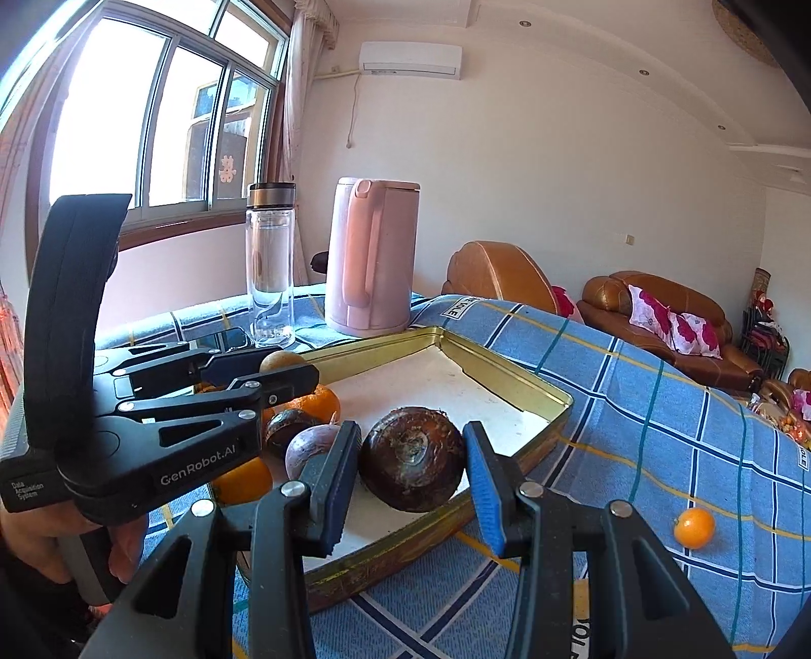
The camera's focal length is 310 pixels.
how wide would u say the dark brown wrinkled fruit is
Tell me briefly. Approximately 0.039m.
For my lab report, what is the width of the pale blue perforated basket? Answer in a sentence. No pale blue perforated basket in view, so I can't say.
